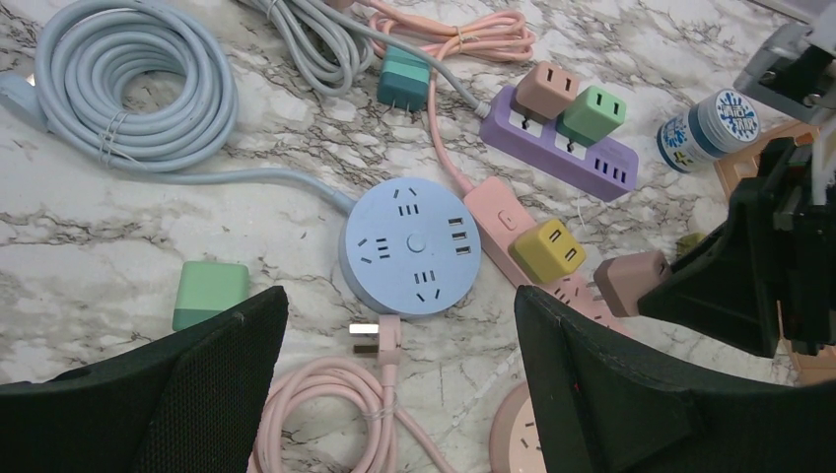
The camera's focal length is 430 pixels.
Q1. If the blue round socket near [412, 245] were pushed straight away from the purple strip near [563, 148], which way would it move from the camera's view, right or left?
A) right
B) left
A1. B)

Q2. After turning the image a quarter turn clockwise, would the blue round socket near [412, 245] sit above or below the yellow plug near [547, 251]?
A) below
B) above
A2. B)

